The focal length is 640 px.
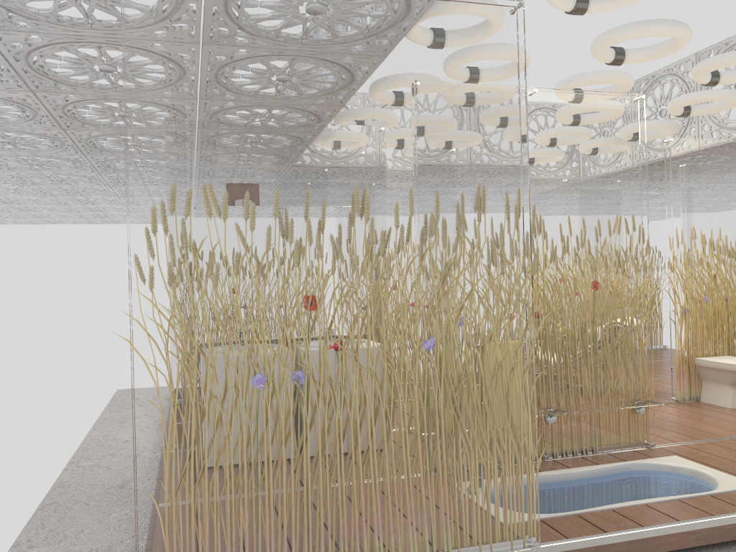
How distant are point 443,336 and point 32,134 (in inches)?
203

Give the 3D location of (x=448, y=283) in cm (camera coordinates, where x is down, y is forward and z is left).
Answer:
(3, 291, -37)

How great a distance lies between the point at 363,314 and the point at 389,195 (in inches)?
21.4

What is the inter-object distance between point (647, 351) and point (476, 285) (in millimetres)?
2375

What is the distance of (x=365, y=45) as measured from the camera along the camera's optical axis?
2812 mm

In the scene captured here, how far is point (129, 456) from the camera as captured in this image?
5.51 metres

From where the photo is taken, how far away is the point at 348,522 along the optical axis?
2.77 m

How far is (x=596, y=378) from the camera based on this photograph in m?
4.55

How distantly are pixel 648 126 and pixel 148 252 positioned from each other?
6.84m

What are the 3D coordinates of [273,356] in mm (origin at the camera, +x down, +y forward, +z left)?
(338, 2688, 399)

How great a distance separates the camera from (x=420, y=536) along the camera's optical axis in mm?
2856

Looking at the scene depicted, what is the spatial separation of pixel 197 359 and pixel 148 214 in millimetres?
616

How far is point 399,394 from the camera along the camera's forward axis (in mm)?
2837

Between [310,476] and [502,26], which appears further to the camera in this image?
[502,26]

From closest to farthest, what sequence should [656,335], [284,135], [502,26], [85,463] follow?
[284,135] < [502,26] < [85,463] < [656,335]

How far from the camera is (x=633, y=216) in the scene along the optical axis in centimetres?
465

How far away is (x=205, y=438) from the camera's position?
261 centimetres

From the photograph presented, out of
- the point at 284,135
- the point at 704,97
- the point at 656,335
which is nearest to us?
the point at 284,135

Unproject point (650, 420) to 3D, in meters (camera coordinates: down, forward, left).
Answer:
(1.06, 4.67, -2.07)

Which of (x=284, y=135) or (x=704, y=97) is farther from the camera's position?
(x=704, y=97)

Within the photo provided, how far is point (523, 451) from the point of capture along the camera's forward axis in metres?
3.00

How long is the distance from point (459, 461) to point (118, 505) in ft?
8.51

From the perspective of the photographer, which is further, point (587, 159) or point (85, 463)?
point (85, 463)
